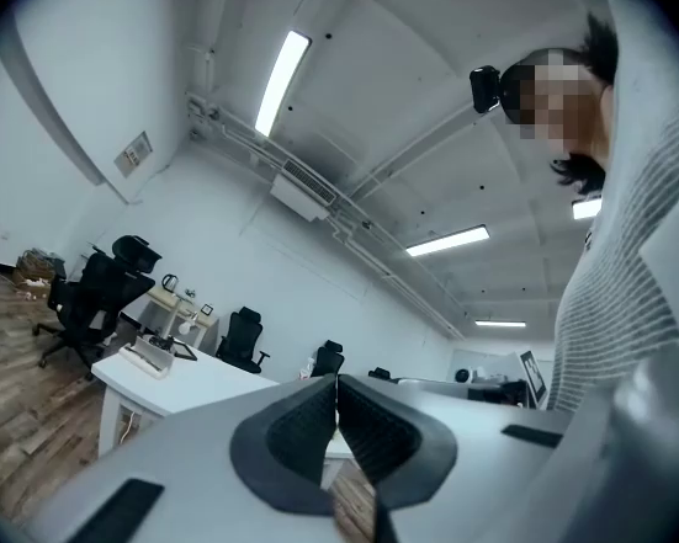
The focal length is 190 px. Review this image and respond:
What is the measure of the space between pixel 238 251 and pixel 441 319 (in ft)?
14.751

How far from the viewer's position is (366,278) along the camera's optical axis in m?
3.799

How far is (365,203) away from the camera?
3.359 meters

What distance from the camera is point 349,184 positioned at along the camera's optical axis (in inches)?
111.45

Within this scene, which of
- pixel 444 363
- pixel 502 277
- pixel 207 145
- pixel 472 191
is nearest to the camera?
pixel 472 191

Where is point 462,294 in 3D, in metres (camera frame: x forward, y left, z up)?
(4.455, -3.302, -0.601)

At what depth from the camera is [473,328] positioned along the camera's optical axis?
14.785 feet

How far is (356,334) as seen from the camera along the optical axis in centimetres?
348.9

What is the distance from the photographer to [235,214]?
2.706 metres

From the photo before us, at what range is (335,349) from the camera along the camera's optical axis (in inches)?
122.78

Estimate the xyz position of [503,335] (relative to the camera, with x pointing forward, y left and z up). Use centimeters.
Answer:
(369.4, -418.1, -158.1)

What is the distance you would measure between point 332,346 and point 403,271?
2222 mm

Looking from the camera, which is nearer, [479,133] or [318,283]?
[479,133]

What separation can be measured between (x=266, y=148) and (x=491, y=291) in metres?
5.501

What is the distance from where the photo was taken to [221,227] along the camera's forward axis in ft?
8.425

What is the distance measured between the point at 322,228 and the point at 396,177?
5.150 ft

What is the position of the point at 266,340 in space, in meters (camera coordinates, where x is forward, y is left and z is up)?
(2.686, 1.140, -1.080)

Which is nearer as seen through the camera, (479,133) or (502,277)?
(479,133)

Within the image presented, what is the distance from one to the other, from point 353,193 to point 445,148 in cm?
165.5

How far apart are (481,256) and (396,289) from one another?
1925 millimetres

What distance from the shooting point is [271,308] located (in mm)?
2805

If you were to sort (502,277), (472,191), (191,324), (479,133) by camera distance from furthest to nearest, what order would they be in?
(502,277) > (472,191) > (479,133) > (191,324)

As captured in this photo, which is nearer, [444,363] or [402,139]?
[402,139]
